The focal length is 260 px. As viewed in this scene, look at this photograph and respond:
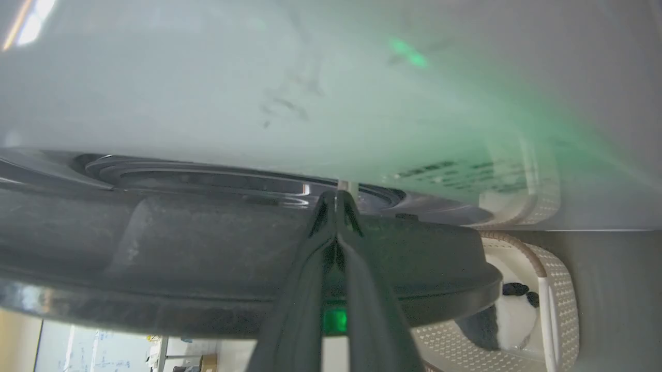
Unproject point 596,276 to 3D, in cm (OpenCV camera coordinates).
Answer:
(41.1, 14.2, 36.8)

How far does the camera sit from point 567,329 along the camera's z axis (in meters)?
0.307

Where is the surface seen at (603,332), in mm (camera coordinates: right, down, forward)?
(410, 222, 350)

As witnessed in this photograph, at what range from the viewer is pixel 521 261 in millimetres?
405

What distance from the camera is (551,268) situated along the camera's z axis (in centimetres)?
33.8

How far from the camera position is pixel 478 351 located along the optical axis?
1.438 ft

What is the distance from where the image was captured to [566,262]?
0.399 metres

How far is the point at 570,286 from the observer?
356 mm

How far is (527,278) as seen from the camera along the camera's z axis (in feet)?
1.303

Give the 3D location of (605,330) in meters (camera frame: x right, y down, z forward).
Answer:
(0.412, 0.218, 0.349)

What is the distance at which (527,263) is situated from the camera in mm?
402

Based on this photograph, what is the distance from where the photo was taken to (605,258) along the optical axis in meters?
0.363
